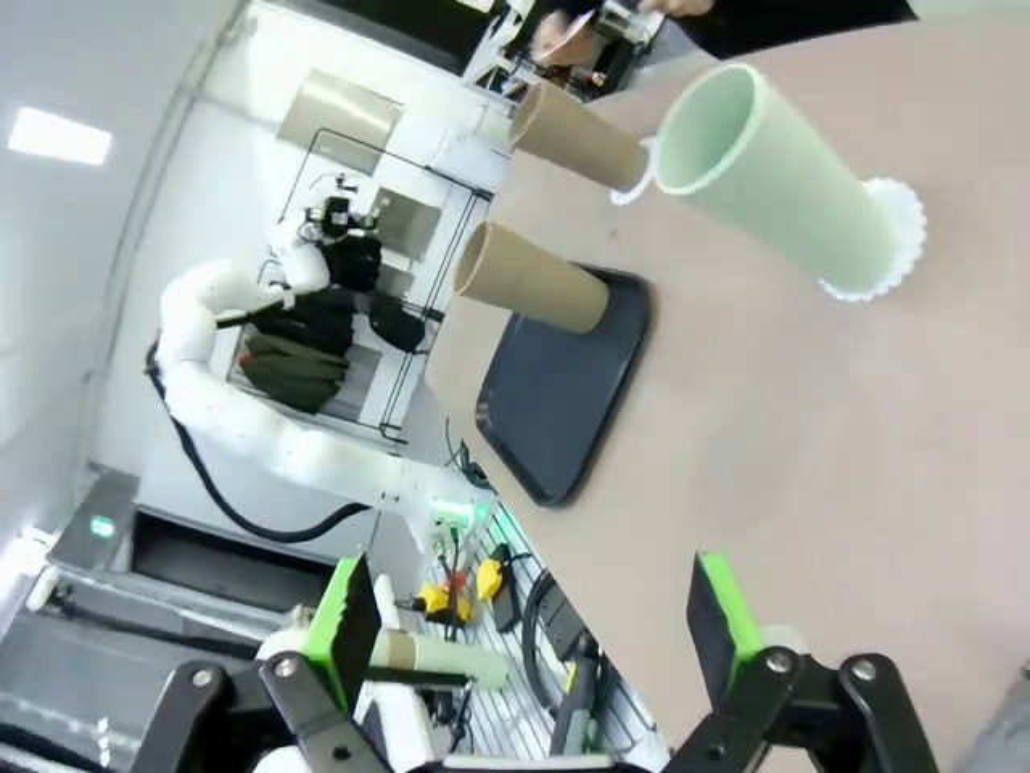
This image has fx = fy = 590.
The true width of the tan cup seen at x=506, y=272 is 7 cm.
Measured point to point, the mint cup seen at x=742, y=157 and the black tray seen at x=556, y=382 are 46 cm apart.
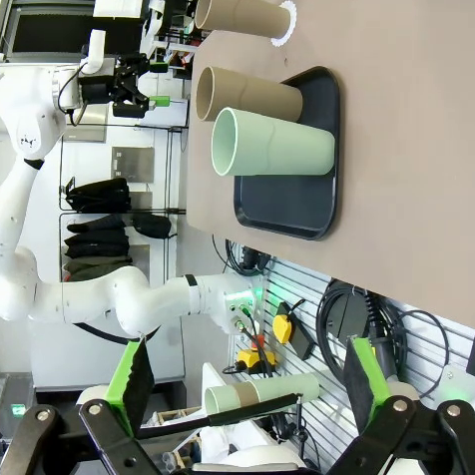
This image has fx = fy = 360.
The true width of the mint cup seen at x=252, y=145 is 7 cm.
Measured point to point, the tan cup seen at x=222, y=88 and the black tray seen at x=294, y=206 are 22 cm apart.
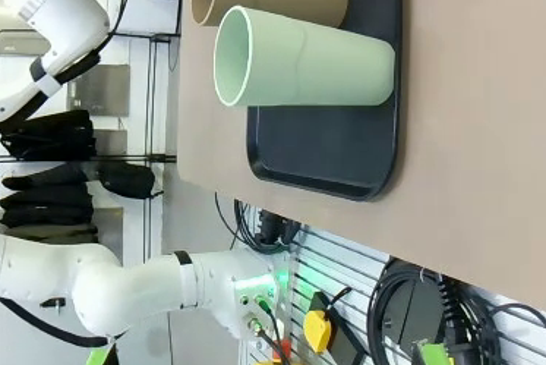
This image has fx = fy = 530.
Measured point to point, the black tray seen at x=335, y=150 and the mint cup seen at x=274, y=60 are 19 cm apart.
